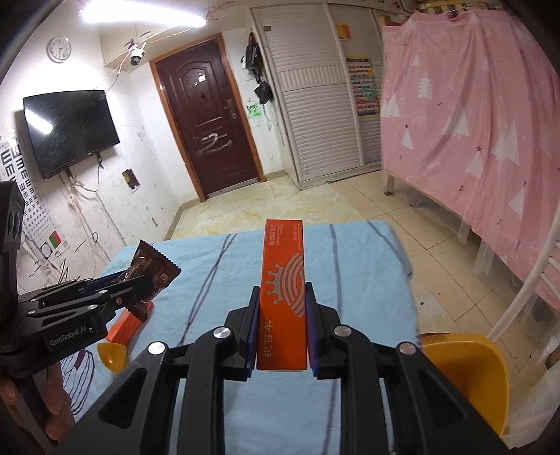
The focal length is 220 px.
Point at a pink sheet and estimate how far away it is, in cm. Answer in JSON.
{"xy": [440, 112], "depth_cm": 86.4}
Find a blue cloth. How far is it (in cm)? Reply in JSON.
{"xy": [358, 269], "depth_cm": 23.2}
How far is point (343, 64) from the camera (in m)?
1.521
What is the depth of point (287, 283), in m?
0.111
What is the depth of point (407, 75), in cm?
96.5
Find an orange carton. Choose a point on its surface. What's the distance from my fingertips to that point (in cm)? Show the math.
Where the fingertips would meet: at (283, 298), depth ≈ 12.9 cm
Orange carton: at (282, 349), depth ≈ 9.3 cm
Ahead = object depth − fingertip depth = 9.3 − 12.9 = -3.6 cm
Right of the fingertips ≈ 0.0 cm
Down from the fingertips ≈ 1.6 cm
Total distance = √(ahead² + right² + down²) = √((-3.6)² + 0.0² + 1.6²) = 3.9 cm
